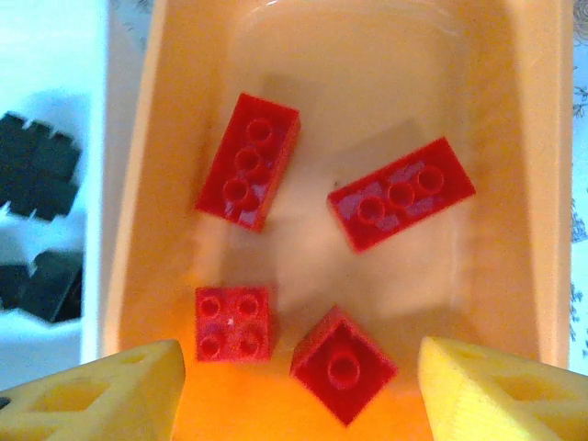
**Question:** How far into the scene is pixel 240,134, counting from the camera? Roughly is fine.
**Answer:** Pixel 240,134 sits about 18 centimeters away.

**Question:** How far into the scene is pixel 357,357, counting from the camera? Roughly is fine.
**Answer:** Pixel 357,357 sits about 15 centimeters away.

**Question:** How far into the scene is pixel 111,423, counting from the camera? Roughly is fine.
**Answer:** Pixel 111,423 sits about 6 centimeters away.

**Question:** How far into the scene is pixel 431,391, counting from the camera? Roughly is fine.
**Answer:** Pixel 431,391 sits about 9 centimeters away.

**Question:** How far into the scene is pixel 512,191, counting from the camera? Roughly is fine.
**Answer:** Pixel 512,191 sits about 15 centimeters away.

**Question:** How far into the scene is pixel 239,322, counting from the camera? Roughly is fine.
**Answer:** Pixel 239,322 sits about 15 centimeters away.

